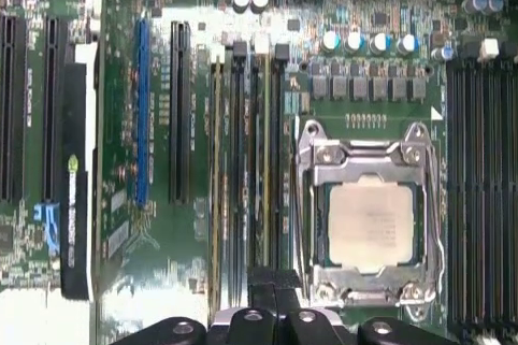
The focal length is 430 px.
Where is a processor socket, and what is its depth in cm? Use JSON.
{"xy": [369, 249], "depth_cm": 21.2}
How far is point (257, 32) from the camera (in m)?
0.218
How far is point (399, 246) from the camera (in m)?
0.213
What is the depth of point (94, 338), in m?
0.204
